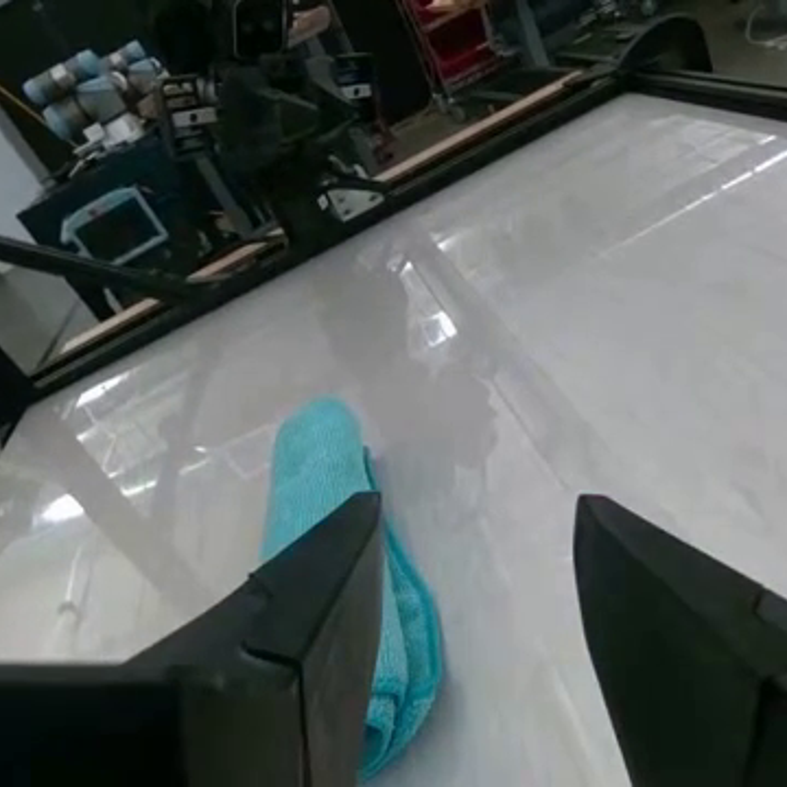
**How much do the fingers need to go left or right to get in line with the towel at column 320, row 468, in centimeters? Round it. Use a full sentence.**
The lateral move that lines the hand up with the towel at column 320, row 468 is 6 cm to the left.

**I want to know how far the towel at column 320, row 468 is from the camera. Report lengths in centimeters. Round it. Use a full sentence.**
The distance between the lens and the towel at column 320, row 468 is 35 cm.

